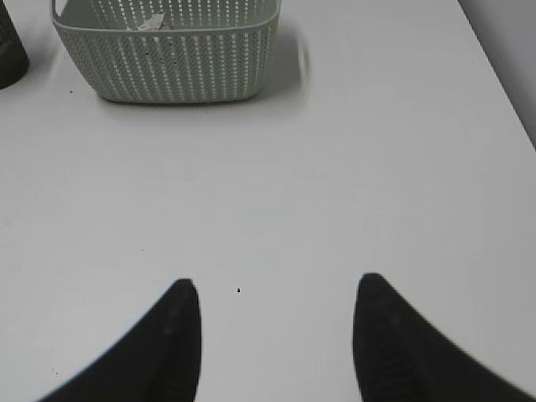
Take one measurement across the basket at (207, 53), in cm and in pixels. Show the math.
Actual span: about 18.2 cm
Edges: (64, 45), (272, 45)
Span in pixels = 272 - 64 = 208 px
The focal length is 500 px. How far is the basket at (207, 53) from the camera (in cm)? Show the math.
Depth = focal length * actual span / span in pixels = 500 * 18.2 / 208 = 43.8 cm
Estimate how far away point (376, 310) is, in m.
0.100
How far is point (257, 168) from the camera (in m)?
0.445
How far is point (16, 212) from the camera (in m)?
0.415
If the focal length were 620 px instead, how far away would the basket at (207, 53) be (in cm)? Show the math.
Depth = focal length * actual span / span in pixels = 620 * 18.2 / 208 = 54.2 cm
